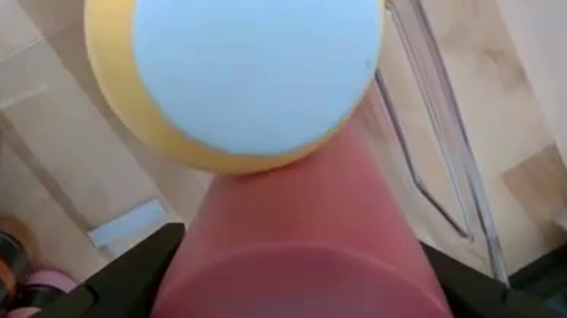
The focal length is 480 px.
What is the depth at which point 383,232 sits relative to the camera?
76 millimetres

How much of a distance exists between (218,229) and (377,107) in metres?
0.171

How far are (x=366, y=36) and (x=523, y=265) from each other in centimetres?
24.5

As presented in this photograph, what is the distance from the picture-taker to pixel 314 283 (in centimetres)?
6.5

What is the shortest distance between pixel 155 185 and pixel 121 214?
23 mm

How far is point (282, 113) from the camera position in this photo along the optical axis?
7.6 cm

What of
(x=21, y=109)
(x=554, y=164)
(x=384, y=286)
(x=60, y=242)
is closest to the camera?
(x=384, y=286)

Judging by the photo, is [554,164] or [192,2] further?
[554,164]

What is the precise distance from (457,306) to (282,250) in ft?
0.095

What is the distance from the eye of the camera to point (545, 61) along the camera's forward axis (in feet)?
0.795

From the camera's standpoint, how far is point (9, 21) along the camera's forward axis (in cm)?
19.4

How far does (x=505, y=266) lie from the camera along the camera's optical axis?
274 millimetres

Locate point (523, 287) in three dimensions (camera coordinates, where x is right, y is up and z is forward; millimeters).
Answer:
(124, -68, 265)

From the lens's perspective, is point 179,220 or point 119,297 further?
point 179,220

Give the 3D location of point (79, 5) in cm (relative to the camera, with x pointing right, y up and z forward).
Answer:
(-8.7, 6.5, 19.7)

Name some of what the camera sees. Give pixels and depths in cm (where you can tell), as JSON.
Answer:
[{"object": "pink-red bottle", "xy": [299, 302], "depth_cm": 6.5}, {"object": "yellow bottle", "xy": [235, 30], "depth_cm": 7.0}, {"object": "clear bin", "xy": [411, 58]}]

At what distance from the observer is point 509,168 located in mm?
256

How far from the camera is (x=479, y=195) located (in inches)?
10.17
